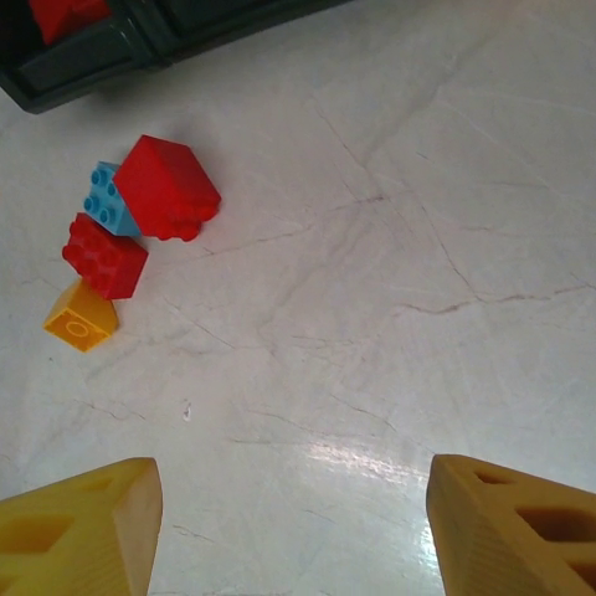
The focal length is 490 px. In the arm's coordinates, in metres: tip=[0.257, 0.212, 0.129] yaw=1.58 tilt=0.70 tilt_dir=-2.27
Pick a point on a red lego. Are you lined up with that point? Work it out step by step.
Red lego: pixel (164, 186)
Spot straight below the gripper: (454, 380)
Gap right in the image ≈ -0.124 m
Gap up in the image ≈ 0.086 m
Image right, in the arm's axes = (cos(yaw), sin(yaw)) = (cos(1.58), sin(1.58)) = (-0.009, 1.000)
Image up, in the arm's axes = (-sin(yaw), cos(yaw)) = (-1.000, -0.009)
Move = gap right × image right + gap up × image up = -0.124 × (-0.009, 1.000) + 0.086 × (-1.000, -0.009) = (-0.085, -0.125) m
Target = tip + move = (0.257, 0.212) + (-0.085, -0.125) = (0.172, 0.087) m
Distance to move = √((-0.085)² + (-0.125)²) = 0.151 m
Lined up (within 0.02 m)? 0.151 ≥ 0.02, so no
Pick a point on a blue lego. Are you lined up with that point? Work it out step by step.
Blue lego: pixel (104, 205)
Spot straight below the gripper: (454, 380)
Gap right in the image ≈ -0.186 m
Gap up in the image ≈ 0.086 m
Image right, in the arm's axes = (cos(yaw), sin(yaw)) = (cos(1.58), sin(1.58)) = (-0.009, 1.000)
Image up, in the arm's axes = (-sin(yaw), cos(yaw)) = (-1.000, -0.009)
Move = gap right × image right + gap up × image up = -0.186 × (-0.009, 1.000) + 0.086 × (-1.000, -0.009) = (-0.084, -0.187) m
Target = tip + move = (0.257, 0.212) + (-0.084, -0.187) = (0.173, 0.025) m
Distance to move = √((-0.084)² + (-0.187)²) = 0.205 m
Lined up (within 0.02 m)? 0.205 ≥ 0.02, so no
